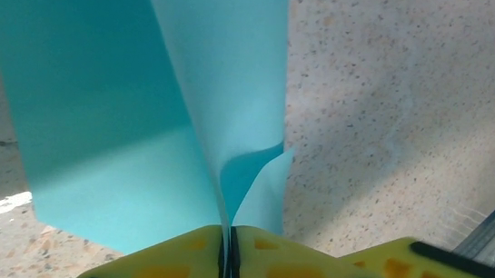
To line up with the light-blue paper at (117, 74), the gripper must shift left.
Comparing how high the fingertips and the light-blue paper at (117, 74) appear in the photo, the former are lower.
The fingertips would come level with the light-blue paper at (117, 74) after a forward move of 3 centimetres.
